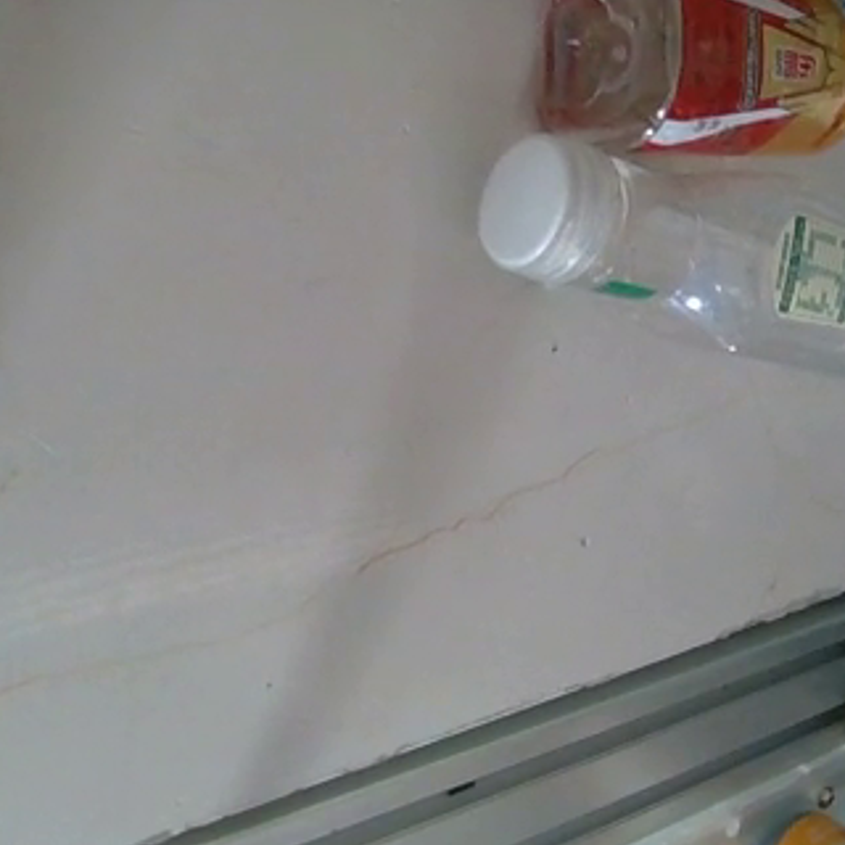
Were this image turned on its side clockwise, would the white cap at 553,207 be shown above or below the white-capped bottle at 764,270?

above

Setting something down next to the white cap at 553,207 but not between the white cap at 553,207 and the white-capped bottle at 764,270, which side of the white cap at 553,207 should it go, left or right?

left

